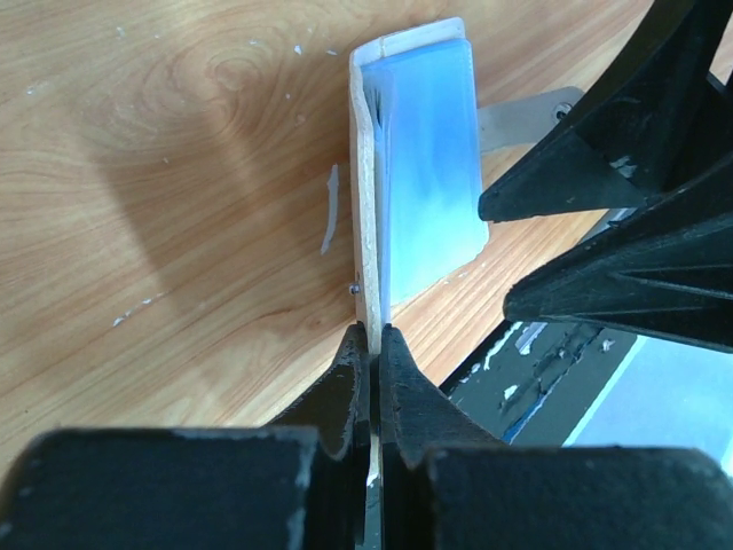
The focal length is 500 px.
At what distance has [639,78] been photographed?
16.0cm

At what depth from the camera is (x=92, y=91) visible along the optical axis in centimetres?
13.5

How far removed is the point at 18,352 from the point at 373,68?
140 millimetres

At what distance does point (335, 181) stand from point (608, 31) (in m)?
0.224

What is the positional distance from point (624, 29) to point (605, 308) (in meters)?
0.236

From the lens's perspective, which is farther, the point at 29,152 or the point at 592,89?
the point at 592,89

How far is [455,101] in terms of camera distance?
0.645ft

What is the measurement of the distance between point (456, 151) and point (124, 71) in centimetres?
12.4

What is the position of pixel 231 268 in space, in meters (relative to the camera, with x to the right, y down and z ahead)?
(-0.045, -0.002, 0.168)

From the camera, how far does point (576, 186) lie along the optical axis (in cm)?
19.0

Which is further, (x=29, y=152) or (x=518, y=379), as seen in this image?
(x=518, y=379)

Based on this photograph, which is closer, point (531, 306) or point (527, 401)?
point (531, 306)

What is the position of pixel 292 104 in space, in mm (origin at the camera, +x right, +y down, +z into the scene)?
(-25, -59, 173)

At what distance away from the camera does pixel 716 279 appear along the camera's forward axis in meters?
0.146

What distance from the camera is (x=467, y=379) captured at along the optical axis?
0.264 meters

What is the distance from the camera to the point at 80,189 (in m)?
0.137

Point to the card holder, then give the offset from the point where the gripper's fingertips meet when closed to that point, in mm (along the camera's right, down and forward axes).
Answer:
[425, 172], offset (21, -60, 49)

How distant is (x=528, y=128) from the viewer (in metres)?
0.232
